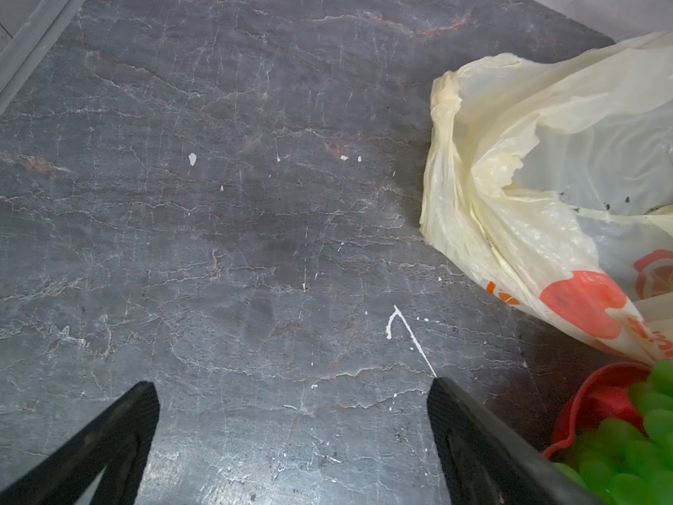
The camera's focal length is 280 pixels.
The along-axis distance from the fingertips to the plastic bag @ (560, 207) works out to 10.6 centimetres.
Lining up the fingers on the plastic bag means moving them 17.0 centimetres to the right and 2.4 centimetres up.
